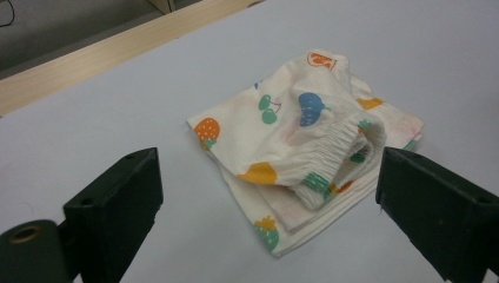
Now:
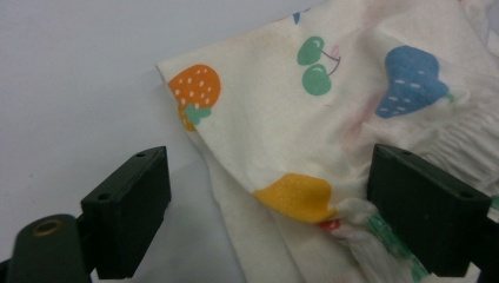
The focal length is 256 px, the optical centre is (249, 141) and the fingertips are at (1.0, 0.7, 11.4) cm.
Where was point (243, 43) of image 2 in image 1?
[228, 103]
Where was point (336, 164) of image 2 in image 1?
[283, 152]
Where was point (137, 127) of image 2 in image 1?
[179, 154]
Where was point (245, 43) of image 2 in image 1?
[229, 103]
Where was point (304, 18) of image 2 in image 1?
[260, 85]
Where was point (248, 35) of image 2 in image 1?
[231, 99]
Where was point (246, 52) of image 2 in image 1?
[231, 108]
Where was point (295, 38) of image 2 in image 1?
[256, 96]
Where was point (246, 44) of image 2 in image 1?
[230, 104]
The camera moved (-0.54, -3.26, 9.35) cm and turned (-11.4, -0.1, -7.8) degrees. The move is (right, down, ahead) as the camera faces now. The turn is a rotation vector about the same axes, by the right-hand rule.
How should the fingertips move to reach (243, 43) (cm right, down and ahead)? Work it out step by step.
Match in image 1: (228, 103)
Lens distortion: small
With the camera's turn undone = (228, 103) rotated by (11.4, 0.1, 7.8) degrees = (237, 46)
Shift in x = 237 − 243 = -6 px, too small to triangulate
Estimated depth ≈ 10.7 cm
Right of the camera = (x − centre x) × depth / focal length = (243 − 249) × 10.7 / 256 = -0.3 cm
Down from the camera = (y − centre y) × depth / focal length = (43 − 141) × 10.7 / 256 = -4.1 cm
Offset = (right, down, depth) − fingertips = (-0.3, -4.1, 10.7) − (1.0, 0.7, 11.4) = (-1.3, -4.8, -0.7) cm
Between the fingers? no
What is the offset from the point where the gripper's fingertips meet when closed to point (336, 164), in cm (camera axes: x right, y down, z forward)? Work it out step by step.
Match in image 1: (283, 152)
Lens distortion: small
With the camera's turn undone = (283, 152) rotated by (11.4, 0.1, 7.8) degrees = (285, 106)
Shift in y = 106 − 164 = -58 px
Pixels from centre = 106 − 141 = -35 px
Depth = (focal length × move down − pixels from centre × move ahead) / shift = (256 × (-3.26) − (-35) × 9.35) / (-58) = (-834.56 − (-327.25)) / (-58) = -507.31 / (-58) = 8.7 cm
Right of the camera = (x − centre x) × depth / focal length = (336 − 249) × 8.7 / 256 = 3.0 cm
Down from the camera = (y − centre y) × depth / focal length = (164 − 141) × 8.7 / 256 = 0.8 cm
Offset = (right, down, depth) − fingertips = (3.0, 0.8, 8.7) − (1.0, 0.7, 11.4) = (2.0, 0.1, -2.7) cm
Between the fingers? maybe
